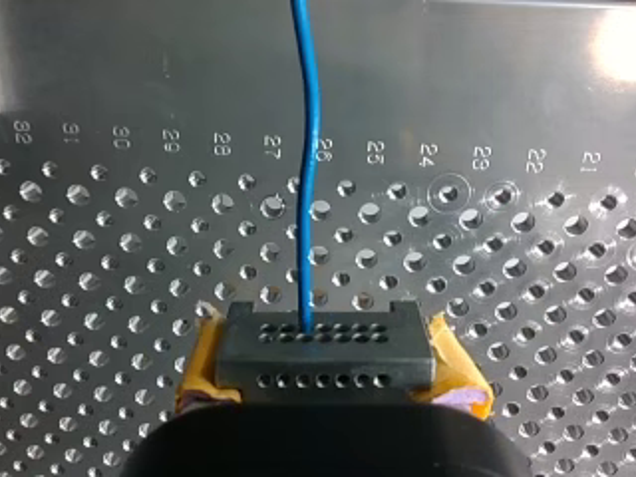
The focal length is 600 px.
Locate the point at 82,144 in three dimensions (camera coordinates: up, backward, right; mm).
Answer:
(37, -239, -94)

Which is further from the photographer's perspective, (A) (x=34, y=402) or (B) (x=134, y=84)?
(A) (x=34, y=402)

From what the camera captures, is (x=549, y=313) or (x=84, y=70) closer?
(x=84, y=70)

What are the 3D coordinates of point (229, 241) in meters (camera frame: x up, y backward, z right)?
(-0.001, -0.251, -0.037)

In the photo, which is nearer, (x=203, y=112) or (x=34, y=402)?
(x=203, y=112)

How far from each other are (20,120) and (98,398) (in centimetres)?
13.5

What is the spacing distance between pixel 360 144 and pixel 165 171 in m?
0.08

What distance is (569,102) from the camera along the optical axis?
220mm

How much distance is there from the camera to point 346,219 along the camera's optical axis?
24.3 cm

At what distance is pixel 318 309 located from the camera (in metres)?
0.26

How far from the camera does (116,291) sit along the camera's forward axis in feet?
0.86

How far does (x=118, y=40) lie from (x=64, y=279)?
0.11 meters

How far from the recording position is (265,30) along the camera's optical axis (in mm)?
218

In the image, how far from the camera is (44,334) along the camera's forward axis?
0.28 metres

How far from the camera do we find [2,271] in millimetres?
266

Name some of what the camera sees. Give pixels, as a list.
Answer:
- blue cable [307,169]

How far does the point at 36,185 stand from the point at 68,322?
65 mm

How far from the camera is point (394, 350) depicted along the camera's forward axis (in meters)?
0.11
